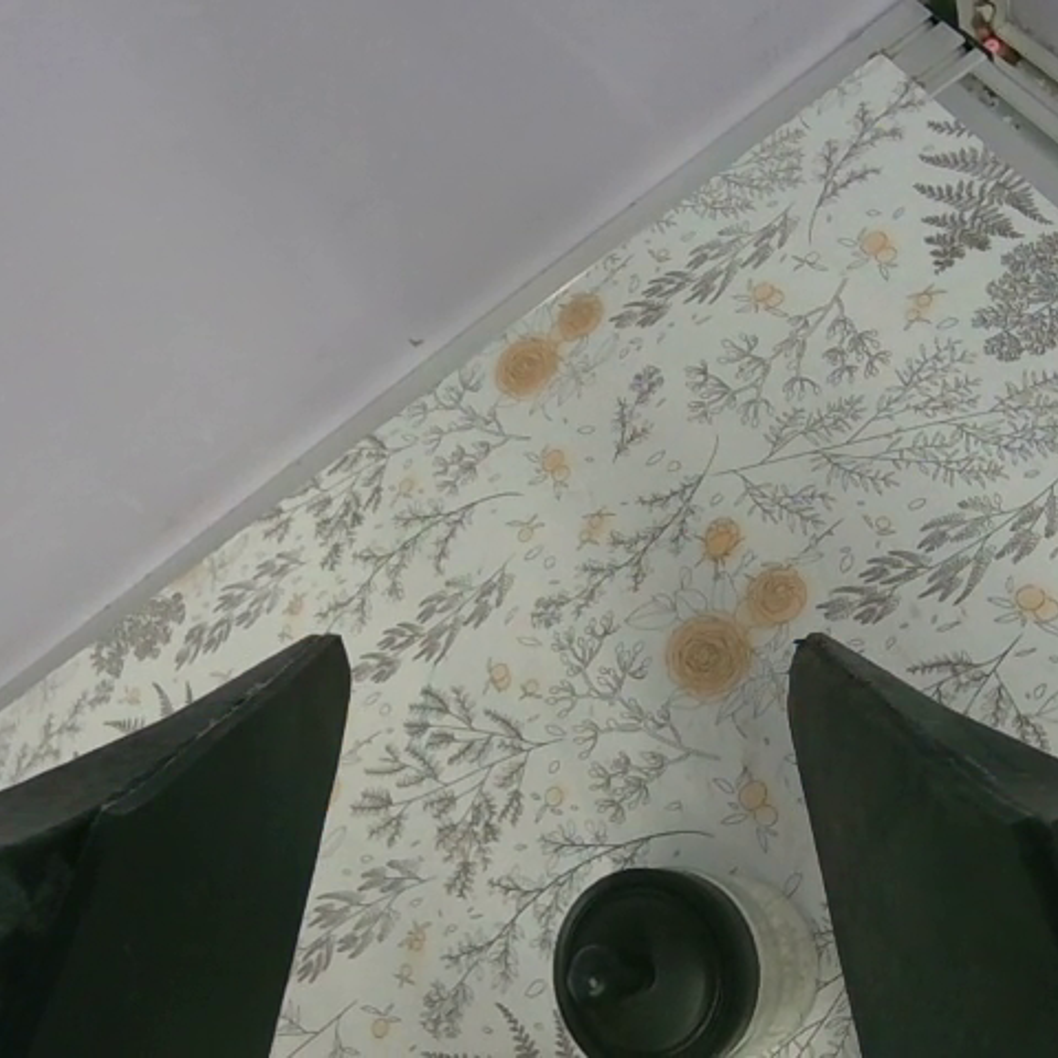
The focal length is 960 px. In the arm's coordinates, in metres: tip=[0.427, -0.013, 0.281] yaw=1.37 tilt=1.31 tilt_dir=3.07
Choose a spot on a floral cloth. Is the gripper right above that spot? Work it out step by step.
Floral cloth: pixel (854, 424)
Where the gripper would land: (874, 834)
Gap right in the picture ≈ 0.015 m (measured in the arm's xy plane; from this camera angle, the point appears left of the landing spot)
Gap up in the picture ≈ 0.182 m
Picture right, in the arm's axes = (cos(yaw), sin(yaw)) = (cos(1.37), sin(1.37)) = (0.199, 0.980)
Picture up, in the arm's axes = (-sin(yaw), cos(yaw)) = (-0.980, 0.199)
Move = gap right × picture right + gap up × picture up = 0.015 × (0.199, 0.980) + 0.182 × (-0.980, 0.199) = (-0.175, 0.051) m
New position = tip + move = (0.427, -0.013) + (-0.175, 0.051) = (0.252, 0.038) m
Distance to move = √((-0.175)² + 0.051²) = 0.182 m
Lined up (within 0.02 m)? 0.182 ≥ 0.02, so no
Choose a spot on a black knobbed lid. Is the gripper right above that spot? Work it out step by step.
Black knobbed lid: pixel (653, 948)
Where the gripper would land: (874, 834)
Gap right in the picture ≈ -0.052 m
Gap up in the picture ≈ -0.042 m
Picture right, in the arm's axes = (cos(yaw), sin(yaw)) = (cos(1.37), sin(1.37)) = (0.199, 0.980)
Picture up, in the arm's axes = (-sin(yaw), cos(yaw)) = (-0.980, 0.199)
Move = gap right × picture right + gap up × picture up = -0.052 × (0.199, 0.980) + (-0.042) × (-0.980, 0.199) = (0.031, -0.059) m
New position = tip + move = (0.427, -0.013) + (0.031, -0.059) = (0.458, -0.072) m
Distance to move = √(0.031² + (-0.059)²) = 0.067 m
Lined up (within 0.02 m)? 0.067 ≥ 0.02, so no
